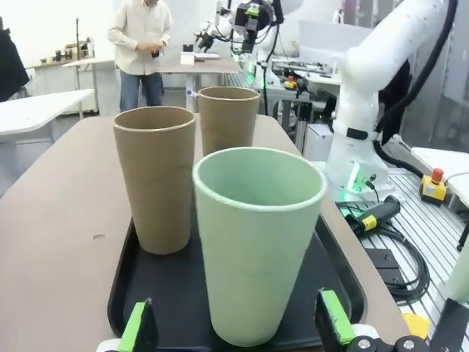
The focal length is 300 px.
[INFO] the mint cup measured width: 2.9 inches
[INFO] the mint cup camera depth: 6.8 inches
